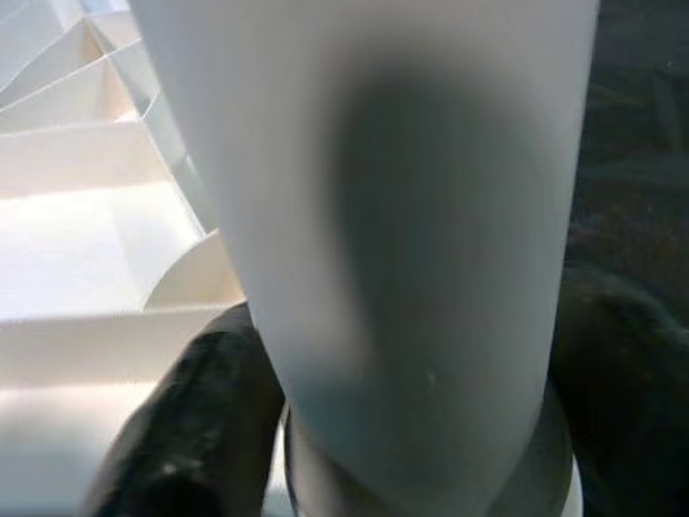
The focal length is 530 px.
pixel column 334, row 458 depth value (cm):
7.0
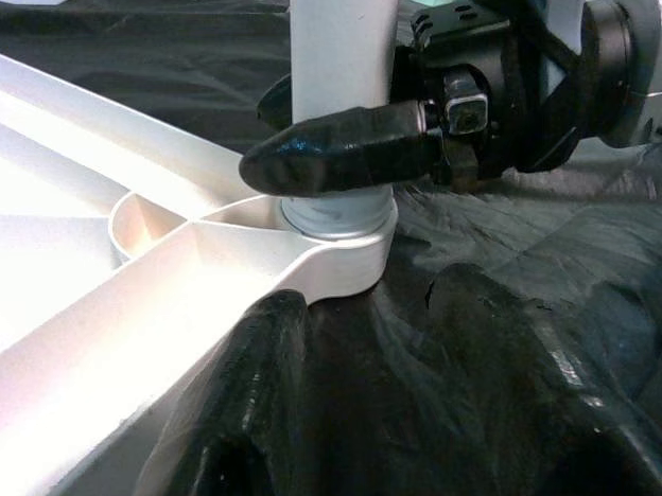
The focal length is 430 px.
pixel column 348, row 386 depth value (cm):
14.4
